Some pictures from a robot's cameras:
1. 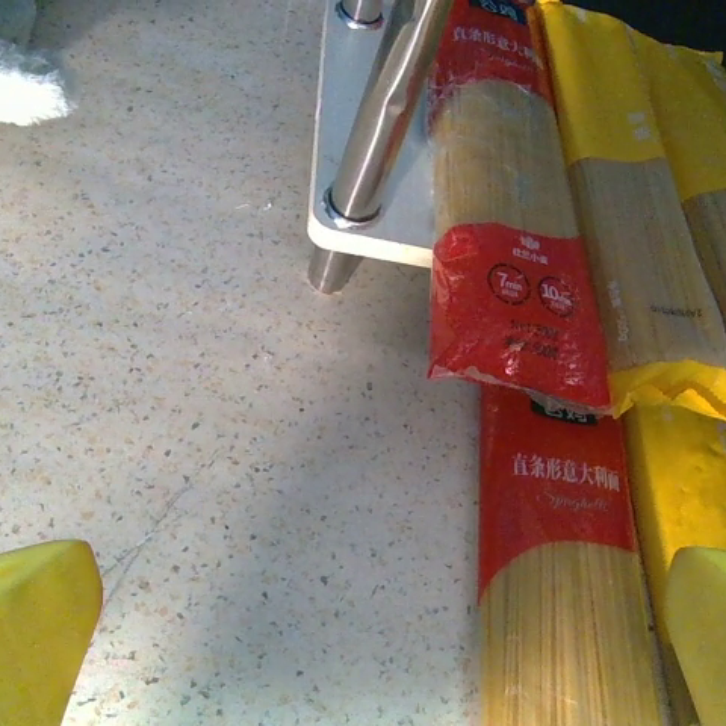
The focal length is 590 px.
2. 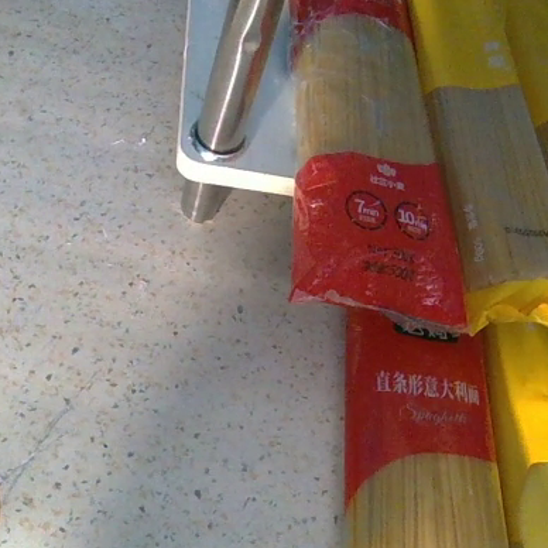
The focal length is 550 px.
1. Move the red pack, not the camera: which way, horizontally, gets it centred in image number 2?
Left
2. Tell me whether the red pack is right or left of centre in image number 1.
Right
